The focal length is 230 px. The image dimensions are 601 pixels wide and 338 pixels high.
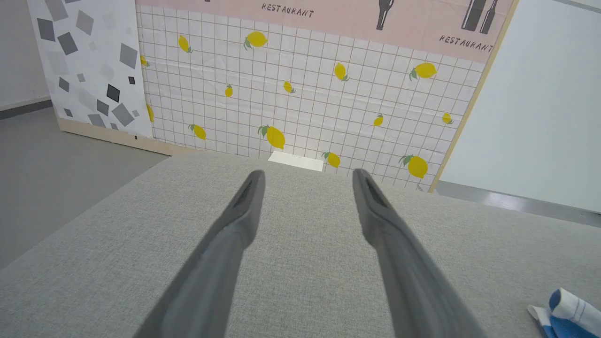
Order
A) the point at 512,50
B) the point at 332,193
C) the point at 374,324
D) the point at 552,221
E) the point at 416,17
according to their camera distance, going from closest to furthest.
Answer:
the point at 374,324
the point at 332,193
the point at 552,221
the point at 416,17
the point at 512,50

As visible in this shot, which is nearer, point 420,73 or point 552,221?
point 552,221

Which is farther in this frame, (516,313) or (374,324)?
(516,313)

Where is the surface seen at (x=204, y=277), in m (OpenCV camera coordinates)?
(-0.025, 0.031, 0.060)

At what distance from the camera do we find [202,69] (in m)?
0.868

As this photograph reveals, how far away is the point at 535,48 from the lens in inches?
32.12

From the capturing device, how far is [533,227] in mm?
373

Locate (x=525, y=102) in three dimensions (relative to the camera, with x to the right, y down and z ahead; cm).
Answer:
(93.2, -23.6, 90.0)

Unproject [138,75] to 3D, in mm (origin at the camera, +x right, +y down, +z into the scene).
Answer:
(-645, -343, 912)

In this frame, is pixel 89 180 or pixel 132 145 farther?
pixel 132 145

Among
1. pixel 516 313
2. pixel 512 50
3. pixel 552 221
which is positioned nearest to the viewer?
pixel 516 313

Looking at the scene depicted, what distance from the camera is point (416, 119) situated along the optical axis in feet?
2.721

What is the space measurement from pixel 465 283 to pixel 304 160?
721mm

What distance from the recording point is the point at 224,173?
1.288 ft

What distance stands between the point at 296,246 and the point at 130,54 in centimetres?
103.4

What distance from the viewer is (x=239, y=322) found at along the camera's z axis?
0.187 meters

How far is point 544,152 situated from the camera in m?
0.969

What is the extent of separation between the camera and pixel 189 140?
1.019 meters

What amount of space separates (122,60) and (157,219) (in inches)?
36.83

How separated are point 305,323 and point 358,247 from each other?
0.109 meters

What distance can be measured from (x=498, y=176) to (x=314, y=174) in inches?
43.51

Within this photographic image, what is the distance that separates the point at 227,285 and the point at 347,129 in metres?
0.861

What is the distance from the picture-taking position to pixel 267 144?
970mm
